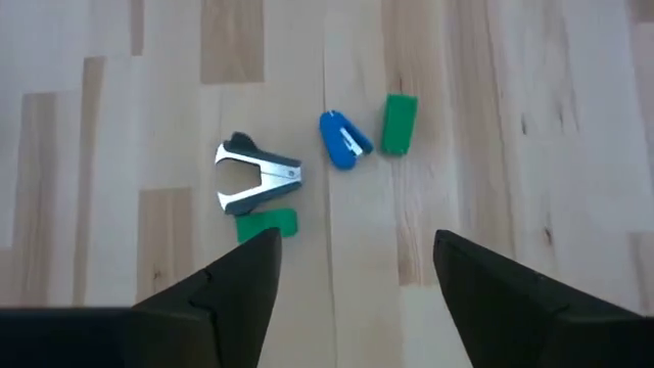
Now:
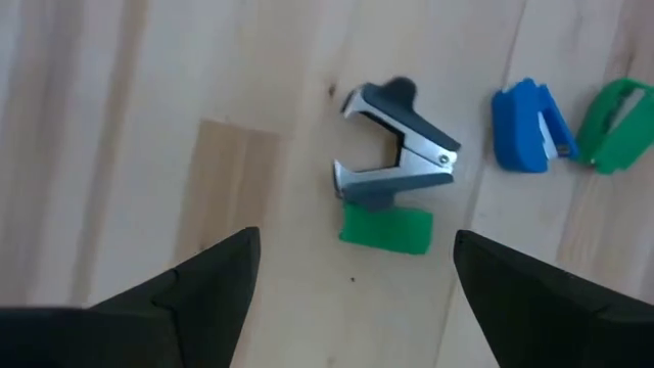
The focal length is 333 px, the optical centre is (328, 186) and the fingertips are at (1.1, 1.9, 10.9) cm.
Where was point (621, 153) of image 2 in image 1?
[399, 139]
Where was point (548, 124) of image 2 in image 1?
[350, 134]
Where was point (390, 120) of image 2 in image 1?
[247, 158]
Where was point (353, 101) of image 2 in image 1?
[217, 153]
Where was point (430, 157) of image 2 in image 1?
[282, 174]
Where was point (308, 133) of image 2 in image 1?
[207, 180]
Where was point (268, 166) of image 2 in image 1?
[187, 207]
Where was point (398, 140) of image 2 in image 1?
[259, 169]
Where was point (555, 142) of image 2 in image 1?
[358, 144]
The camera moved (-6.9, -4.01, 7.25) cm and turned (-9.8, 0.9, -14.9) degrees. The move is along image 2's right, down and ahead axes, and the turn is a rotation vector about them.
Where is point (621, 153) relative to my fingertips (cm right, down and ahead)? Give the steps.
In image 1: (399, 139)
Lens distortion: small
Without the rotation = (399, 139) rotated by (9.8, -0.9, 14.9) degrees = (413, 100)
Disparity in x = 413 - 621 = -208 px
Pixels from centre = 413 - 328 = 85 px
Depth = (focal length * move right - pixels from centre * move ahead) / disparity = (333 * (-6.9) - 85 * 7.25) / (-208) = (-2297.7 - 616.25) / (-208) = -2913.95 / (-208) = 14.0 cm
Right of the camera: about 12.5 cm
Down from the camera: about -1.4 cm
From the fingertips = (right, down, depth) - fingertips = (12.5, -1.4, 14.0) - (1.1, 1.9, 10.9) = (11.4, -3.3, 3.1) cm
Between the fingers? no
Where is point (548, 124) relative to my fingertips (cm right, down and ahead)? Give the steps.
In image 1: (350, 134)
Lens distortion: small
Without the rotation = (350, 134) rotated by (9.8, -0.9, 14.9) degrees = (366, 81)
Disparity in x = 366 - 548 = -182 px
Pixels from centre = 366 - 328 = 38 px
Depth = (focal length * move right - pixels from centre * move ahead) / disparity = (333 * (-6.9) - 38 * 7.25) / (-182) = (-2297.7 - 275.5) / (-182) = -2573.2 / (-182) = 14.1 cm
Right of the camera = (x - centre x) * depth / focal length = (548 - 328) * 14.1 / 333 = 9.3 cm
Down from the camera = (y - centre y) * depth / focal length = (124 - 186) * 14.1 / 333 = -2.6 cm
From the fingertips = (right, down, depth) - fingertips = (9.3, -2.6, 14.1) - (1.1, 1.9, 10.9) = (8.2, -4.5, 3.2) cm
Between the fingers? no
